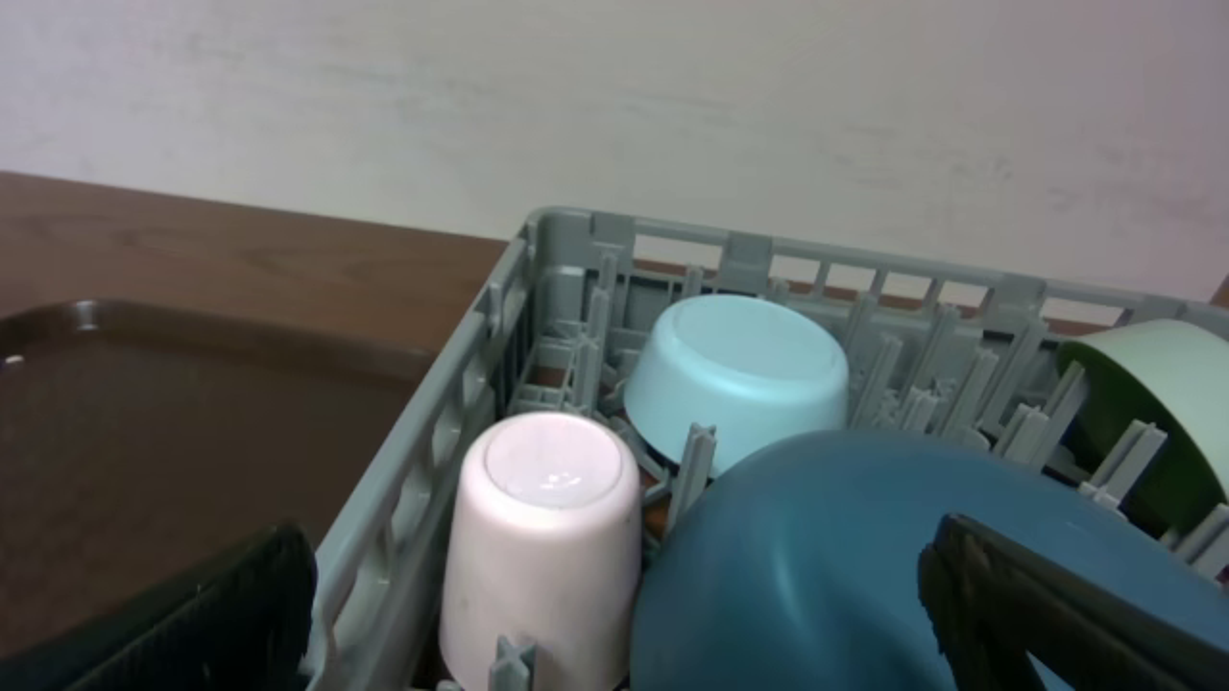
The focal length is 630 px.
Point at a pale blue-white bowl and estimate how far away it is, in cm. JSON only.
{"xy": [740, 367], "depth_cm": 28.3}
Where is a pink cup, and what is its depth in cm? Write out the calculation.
Pixel: (544, 548)
Edge pixels: (535, 642), (557, 413)
Apparent size = √((557 - 535)² + (642 - 413)²) = 230 px
Physical size ≈ 7.2 cm
Distance from the camera = focal length × physical size / apparent size = 630 × 7.2 / 230 = 19.7 cm
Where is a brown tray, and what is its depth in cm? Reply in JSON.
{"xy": [198, 423], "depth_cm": 34.3}
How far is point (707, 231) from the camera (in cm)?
42.4
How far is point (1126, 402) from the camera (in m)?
0.305
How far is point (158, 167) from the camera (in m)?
0.612
